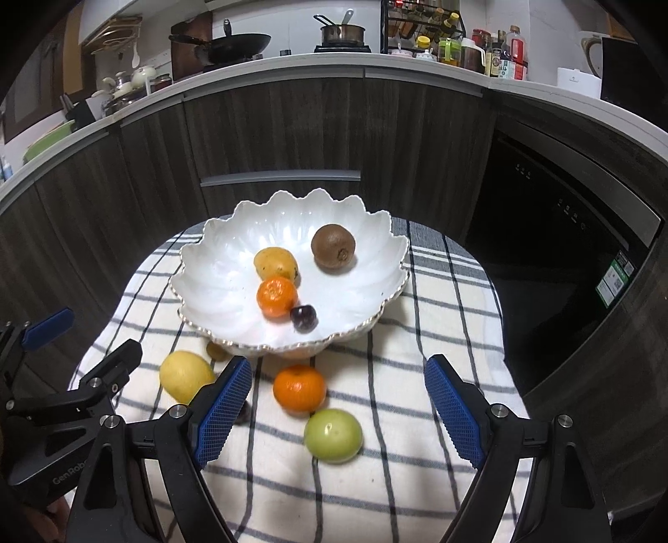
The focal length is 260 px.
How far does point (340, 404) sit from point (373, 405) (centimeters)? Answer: 3.2 cm
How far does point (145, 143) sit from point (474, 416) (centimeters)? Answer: 115.5 cm
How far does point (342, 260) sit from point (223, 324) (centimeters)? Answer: 16.5 cm
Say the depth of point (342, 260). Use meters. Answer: 0.325 m
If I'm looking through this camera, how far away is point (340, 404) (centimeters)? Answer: 22.7 cm
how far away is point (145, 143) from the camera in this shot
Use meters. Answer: 0.679 m
